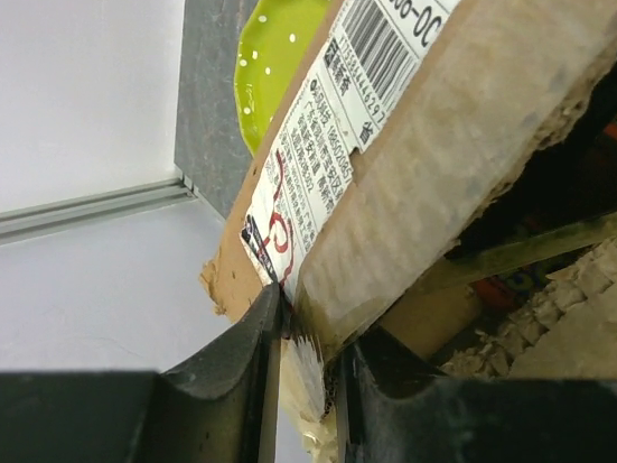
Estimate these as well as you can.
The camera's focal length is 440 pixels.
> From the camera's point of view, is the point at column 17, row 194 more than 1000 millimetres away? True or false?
False.
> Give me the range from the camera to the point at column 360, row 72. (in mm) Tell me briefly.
The camera is 112 millimetres from the point at column 360, row 72.
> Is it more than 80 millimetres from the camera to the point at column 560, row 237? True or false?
True.
